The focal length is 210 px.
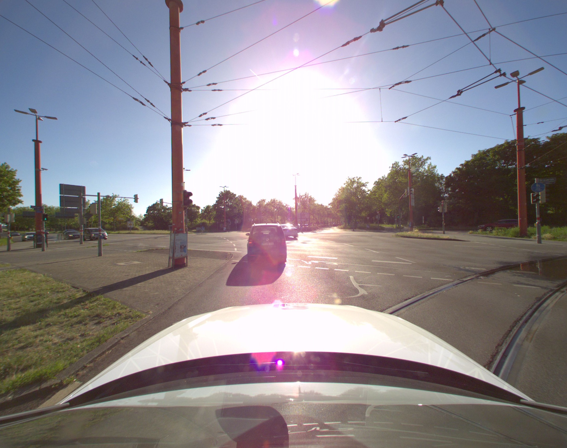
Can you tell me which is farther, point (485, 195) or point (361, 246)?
point (485, 195)

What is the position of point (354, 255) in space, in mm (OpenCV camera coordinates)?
(3135, 1524, 9976)

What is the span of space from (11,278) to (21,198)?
4836 centimetres

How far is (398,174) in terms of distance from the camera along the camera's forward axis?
177 ft

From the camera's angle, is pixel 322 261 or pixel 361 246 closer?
pixel 322 261

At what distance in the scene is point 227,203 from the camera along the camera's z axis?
7350 cm

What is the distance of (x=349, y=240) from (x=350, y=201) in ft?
130

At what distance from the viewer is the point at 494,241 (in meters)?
14.0

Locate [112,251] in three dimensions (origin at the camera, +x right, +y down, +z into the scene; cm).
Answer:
(-1145, 183, 1387)

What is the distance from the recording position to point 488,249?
1096 centimetres

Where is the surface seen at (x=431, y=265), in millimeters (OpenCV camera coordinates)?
(5138, 1491, 7588)

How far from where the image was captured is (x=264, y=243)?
335 inches

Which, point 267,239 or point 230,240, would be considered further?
point 230,240

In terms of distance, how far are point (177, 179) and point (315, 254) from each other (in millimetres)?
6874

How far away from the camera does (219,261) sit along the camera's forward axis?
929cm

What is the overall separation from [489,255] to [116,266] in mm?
15238

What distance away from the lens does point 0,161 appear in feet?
107

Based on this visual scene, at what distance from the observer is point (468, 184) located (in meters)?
33.2

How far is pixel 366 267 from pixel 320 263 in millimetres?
1726

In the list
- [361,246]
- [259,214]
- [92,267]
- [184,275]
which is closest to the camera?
[184,275]

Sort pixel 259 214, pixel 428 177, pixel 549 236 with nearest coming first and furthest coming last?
pixel 549 236 < pixel 428 177 < pixel 259 214

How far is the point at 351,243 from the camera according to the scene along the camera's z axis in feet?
50.1

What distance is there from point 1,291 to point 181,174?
5.28 m
